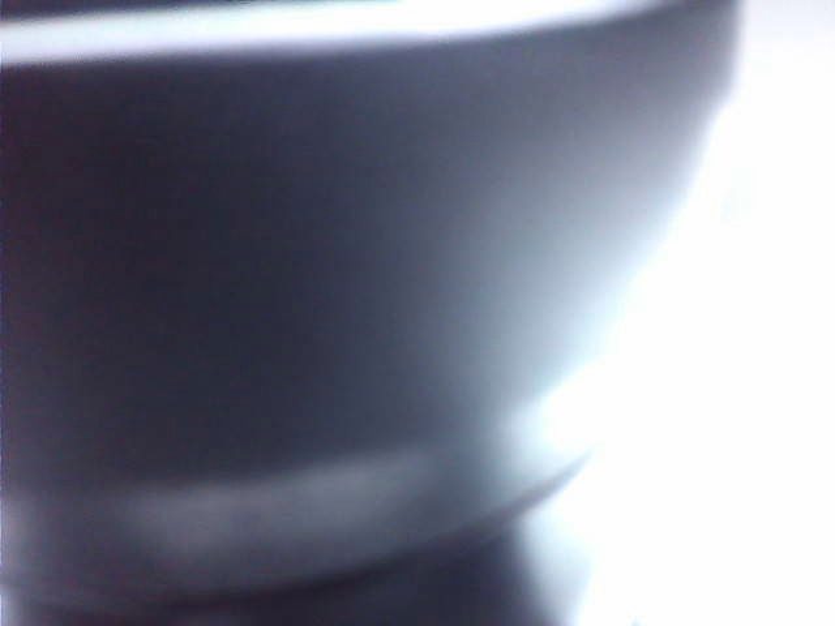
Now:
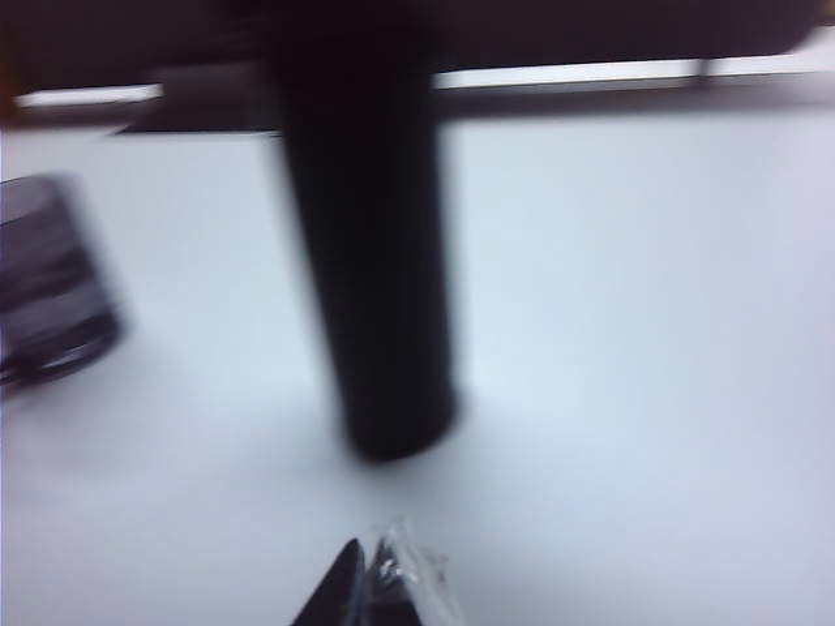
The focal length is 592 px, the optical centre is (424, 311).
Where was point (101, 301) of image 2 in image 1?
out of view
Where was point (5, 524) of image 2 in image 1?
out of view
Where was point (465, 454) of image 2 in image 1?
out of view
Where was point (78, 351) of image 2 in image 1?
out of view
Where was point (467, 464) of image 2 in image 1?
out of view
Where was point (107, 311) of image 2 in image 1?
out of view
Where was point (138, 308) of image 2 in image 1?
out of view
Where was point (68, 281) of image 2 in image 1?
out of view
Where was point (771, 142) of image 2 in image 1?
out of view
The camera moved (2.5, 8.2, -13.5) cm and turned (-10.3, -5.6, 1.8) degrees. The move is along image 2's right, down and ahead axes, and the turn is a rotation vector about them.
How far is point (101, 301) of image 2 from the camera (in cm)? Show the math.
In image 1: out of view, so can't triangulate
Depth ≈ 35.8 cm
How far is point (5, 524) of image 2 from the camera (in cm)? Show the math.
In image 1: out of view, so can't triangulate
Depth ≈ 26.9 cm
